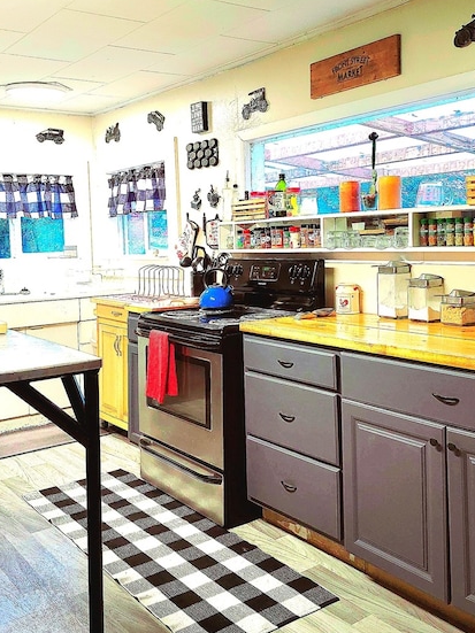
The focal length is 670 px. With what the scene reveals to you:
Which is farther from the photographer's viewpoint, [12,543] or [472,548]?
[12,543]

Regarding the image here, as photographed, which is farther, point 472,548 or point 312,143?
point 312,143

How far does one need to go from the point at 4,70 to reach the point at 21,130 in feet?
4.37

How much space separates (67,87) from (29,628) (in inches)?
140

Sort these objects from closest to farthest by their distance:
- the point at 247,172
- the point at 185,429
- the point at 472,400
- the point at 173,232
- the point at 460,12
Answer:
the point at 472,400 < the point at 460,12 < the point at 185,429 < the point at 247,172 < the point at 173,232

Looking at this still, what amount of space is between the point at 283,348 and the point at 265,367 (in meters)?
0.16

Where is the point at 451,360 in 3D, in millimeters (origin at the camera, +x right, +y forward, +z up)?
(722, 2294, -145)

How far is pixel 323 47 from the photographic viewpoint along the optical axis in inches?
142

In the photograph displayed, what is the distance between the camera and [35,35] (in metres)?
3.46

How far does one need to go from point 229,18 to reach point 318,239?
1.23 m

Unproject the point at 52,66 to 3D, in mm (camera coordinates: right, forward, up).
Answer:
(-1167, 4124, 1580)

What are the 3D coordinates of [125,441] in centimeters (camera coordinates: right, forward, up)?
(-77, 466, -86)

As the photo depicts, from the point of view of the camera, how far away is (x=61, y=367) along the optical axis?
2.04 meters

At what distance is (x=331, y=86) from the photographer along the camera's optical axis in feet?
11.6

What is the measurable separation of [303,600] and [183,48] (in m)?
2.96

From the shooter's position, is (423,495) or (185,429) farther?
(185,429)

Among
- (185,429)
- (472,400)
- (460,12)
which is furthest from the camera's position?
(185,429)

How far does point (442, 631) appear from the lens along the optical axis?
2408mm

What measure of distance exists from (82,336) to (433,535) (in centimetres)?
341

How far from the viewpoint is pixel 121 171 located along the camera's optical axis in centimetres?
551

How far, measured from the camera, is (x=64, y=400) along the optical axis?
5.19 meters

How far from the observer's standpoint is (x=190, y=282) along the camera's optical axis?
4.63 meters

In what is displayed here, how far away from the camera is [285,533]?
317cm
